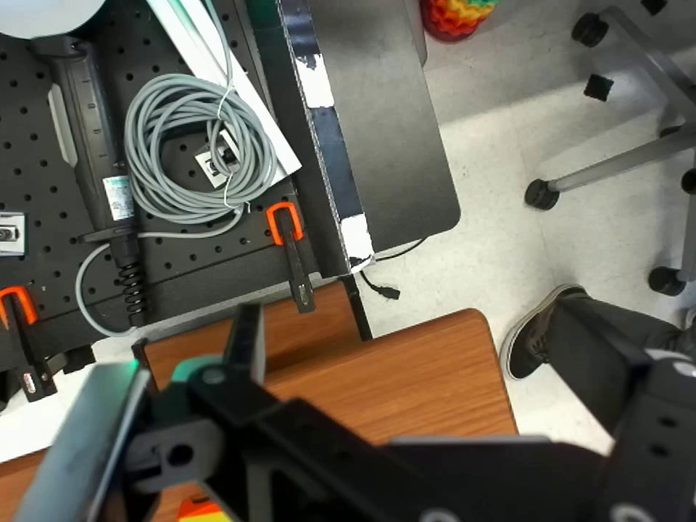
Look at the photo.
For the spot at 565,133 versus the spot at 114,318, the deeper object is the spot at 565,133.
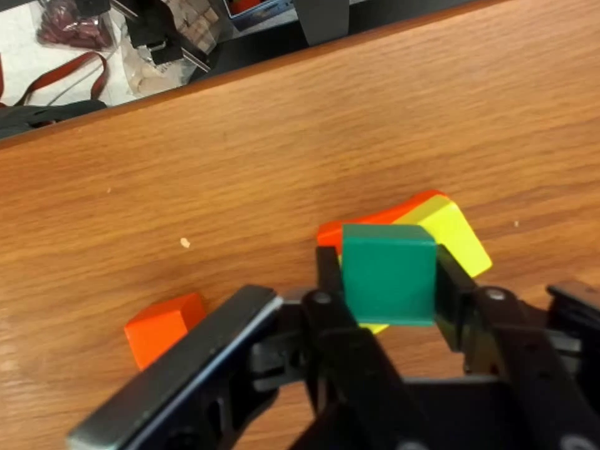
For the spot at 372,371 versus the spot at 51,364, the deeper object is the spot at 51,364.
